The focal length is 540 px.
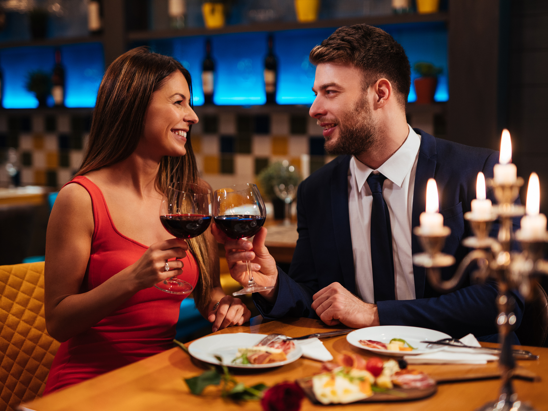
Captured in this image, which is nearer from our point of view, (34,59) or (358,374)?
(358,374)

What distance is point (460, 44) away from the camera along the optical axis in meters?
2.76

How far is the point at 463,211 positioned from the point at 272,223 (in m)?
1.62

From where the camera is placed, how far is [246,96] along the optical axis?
3756 millimetres

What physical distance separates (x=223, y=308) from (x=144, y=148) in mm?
548

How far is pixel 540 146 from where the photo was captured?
9.59ft

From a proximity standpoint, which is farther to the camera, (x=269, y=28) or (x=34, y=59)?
(x=34, y=59)

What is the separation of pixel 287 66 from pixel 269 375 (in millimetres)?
2918

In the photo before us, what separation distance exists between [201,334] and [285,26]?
1.88m

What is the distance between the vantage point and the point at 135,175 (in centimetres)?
163

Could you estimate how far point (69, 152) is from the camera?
444 centimetres

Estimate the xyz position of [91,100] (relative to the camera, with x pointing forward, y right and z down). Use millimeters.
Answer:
(4291, -1454, -840)

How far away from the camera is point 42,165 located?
4560 mm

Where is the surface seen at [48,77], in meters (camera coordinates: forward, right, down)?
(4.19, -1.76, -0.99)

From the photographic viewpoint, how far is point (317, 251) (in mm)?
1675

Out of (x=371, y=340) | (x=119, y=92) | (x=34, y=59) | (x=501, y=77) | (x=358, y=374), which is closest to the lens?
(x=358, y=374)

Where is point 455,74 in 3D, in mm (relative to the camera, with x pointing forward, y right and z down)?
(2796, 934, -674)

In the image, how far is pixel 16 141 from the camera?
4636 mm

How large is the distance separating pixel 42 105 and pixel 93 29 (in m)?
0.80

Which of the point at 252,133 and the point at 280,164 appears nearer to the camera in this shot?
the point at 280,164

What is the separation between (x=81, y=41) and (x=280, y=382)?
356cm

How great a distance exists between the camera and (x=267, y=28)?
327 centimetres

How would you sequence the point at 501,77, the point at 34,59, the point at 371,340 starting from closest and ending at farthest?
the point at 371,340
the point at 501,77
the point at 34,59
